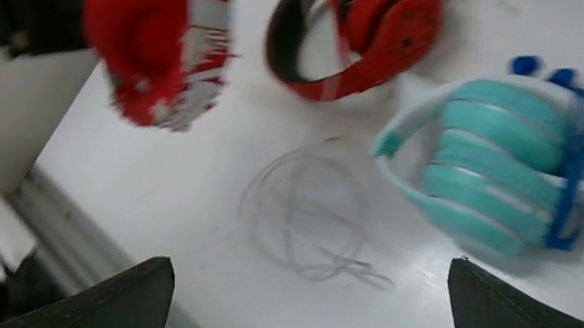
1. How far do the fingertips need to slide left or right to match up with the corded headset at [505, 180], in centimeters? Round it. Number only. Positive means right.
11
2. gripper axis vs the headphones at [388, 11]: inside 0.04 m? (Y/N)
N
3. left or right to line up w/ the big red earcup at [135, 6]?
left
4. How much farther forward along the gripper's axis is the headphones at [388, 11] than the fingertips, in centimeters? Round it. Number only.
28
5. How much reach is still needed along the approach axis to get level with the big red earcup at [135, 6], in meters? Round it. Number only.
0.18
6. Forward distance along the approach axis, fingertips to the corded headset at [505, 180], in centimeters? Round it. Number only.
12
